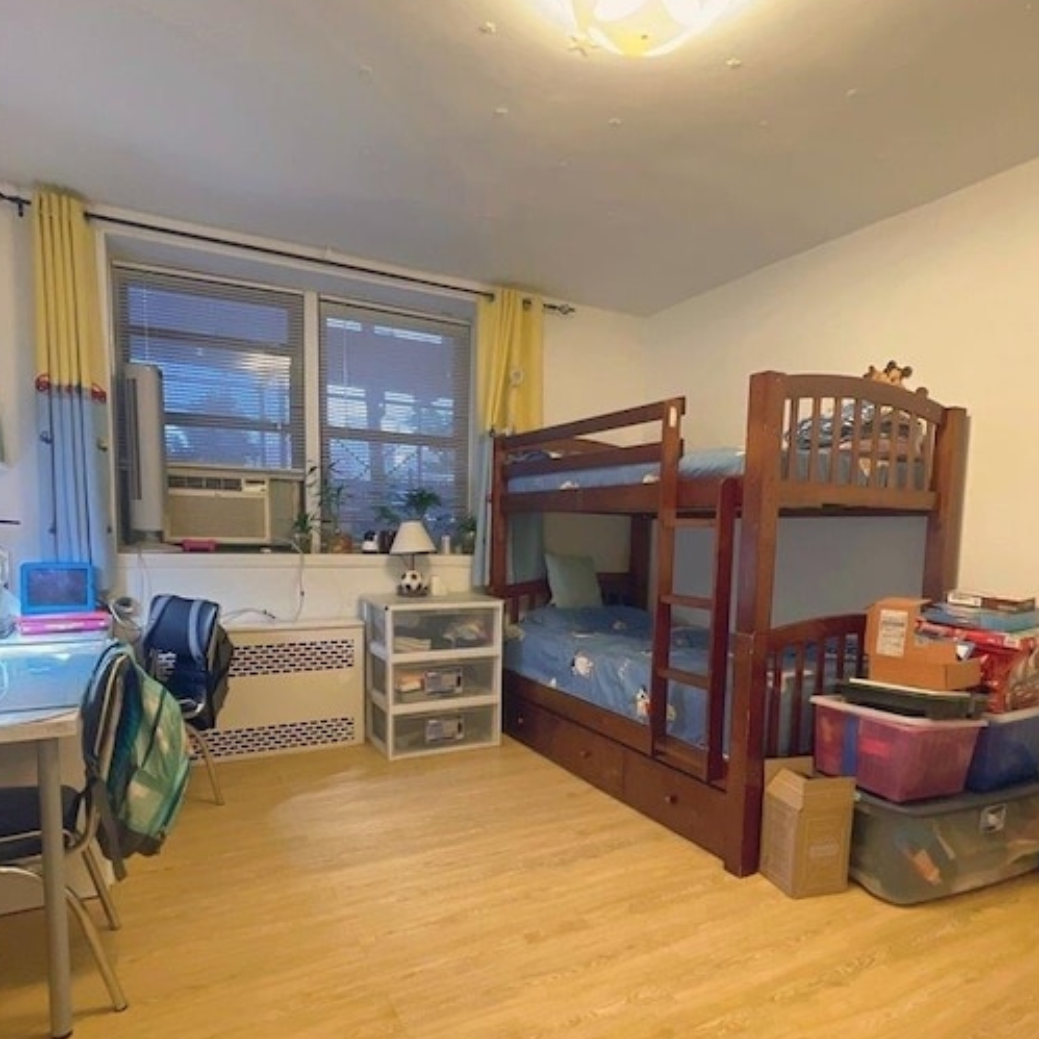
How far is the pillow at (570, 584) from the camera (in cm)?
384.0
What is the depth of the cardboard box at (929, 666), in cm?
212.5
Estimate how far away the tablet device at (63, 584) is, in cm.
266.6
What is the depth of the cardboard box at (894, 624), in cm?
223.4
